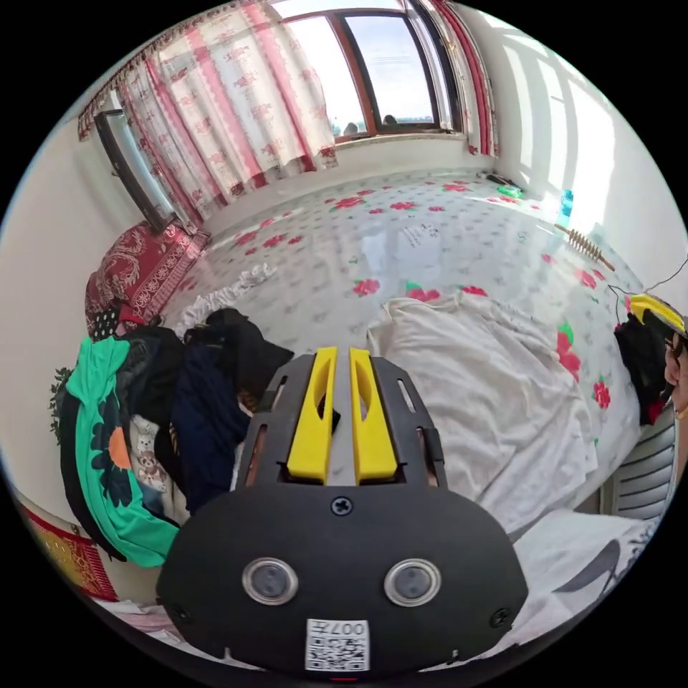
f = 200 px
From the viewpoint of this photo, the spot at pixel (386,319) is 55.4 cm away.
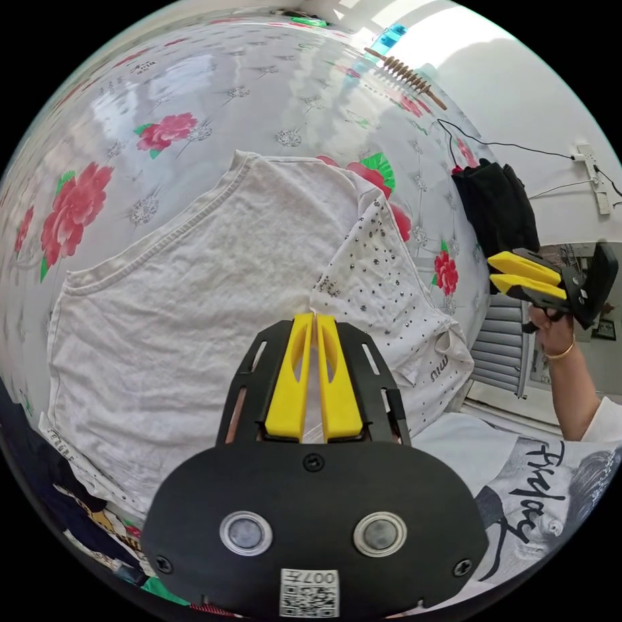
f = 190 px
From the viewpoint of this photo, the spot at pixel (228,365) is 19.2 cm away.
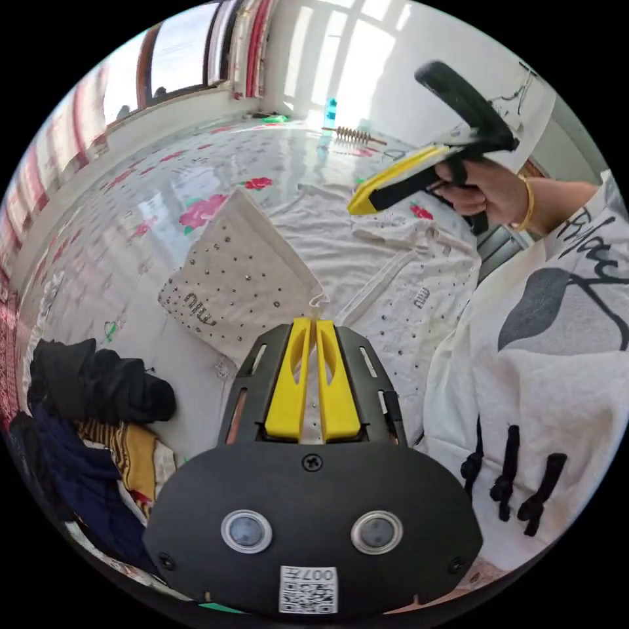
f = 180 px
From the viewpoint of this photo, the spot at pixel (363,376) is 8.1 cm away.
